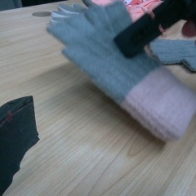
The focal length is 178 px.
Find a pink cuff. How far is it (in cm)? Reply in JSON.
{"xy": [161, 103], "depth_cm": 15.3}
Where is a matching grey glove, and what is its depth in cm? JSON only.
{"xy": [194, 57], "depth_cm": 26.9}
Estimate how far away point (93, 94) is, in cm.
20.3
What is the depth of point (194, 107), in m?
0.160
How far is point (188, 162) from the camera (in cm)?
14.1
